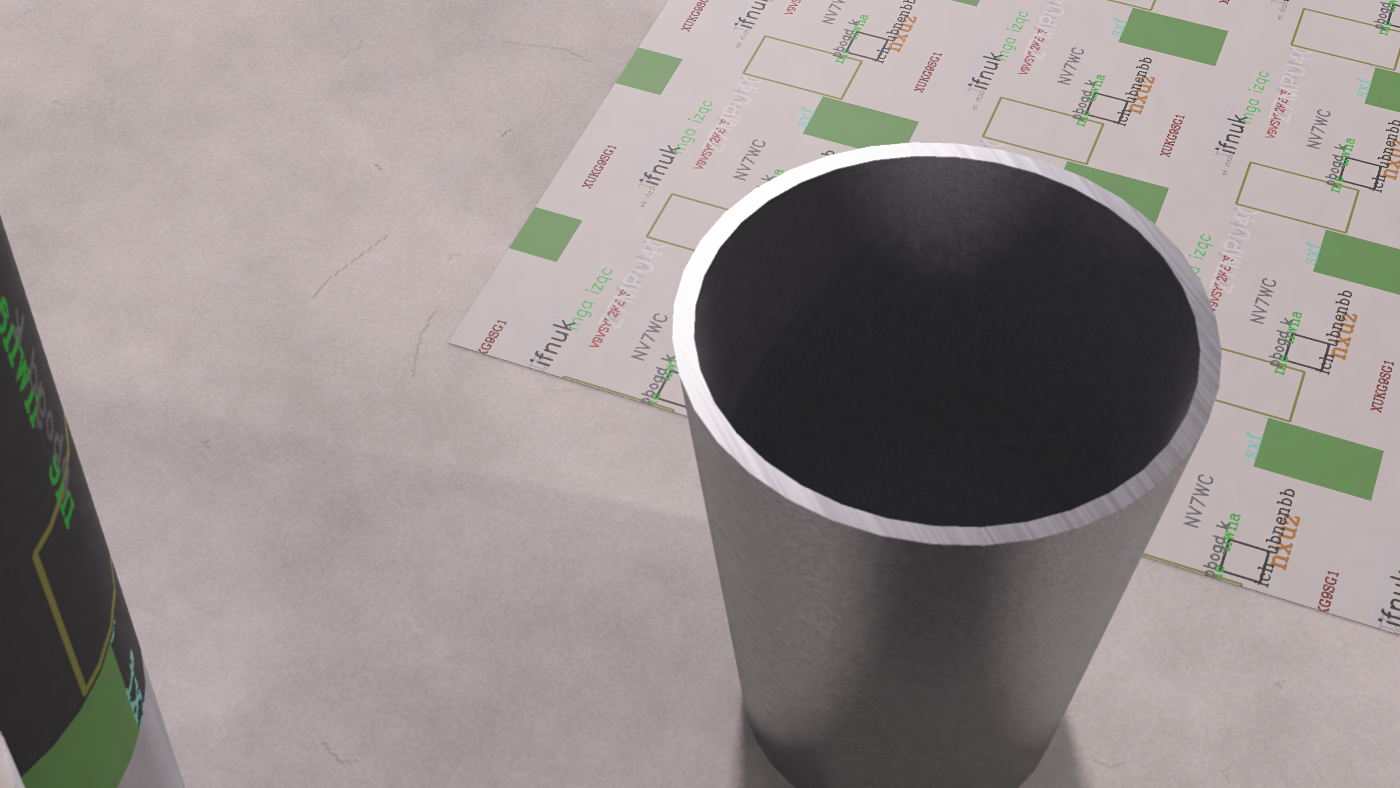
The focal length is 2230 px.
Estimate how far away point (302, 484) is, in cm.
41.8
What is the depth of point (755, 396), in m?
0.357
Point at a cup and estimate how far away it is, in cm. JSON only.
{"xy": [933, 410], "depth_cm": 37.7}
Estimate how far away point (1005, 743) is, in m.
0.351
